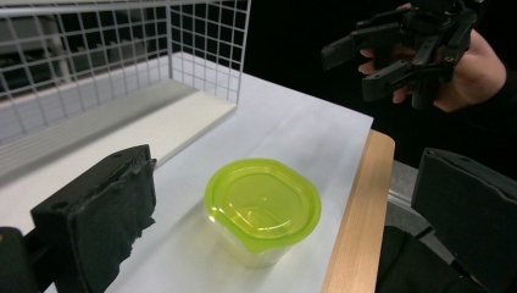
Q1. Would a 15 centimetres slot accommodate the green lid widthwise?
A1. Yes.

Q2. camera to the green lid distance pls
I need it in centimeters.
A2. 25.1 centimetres.

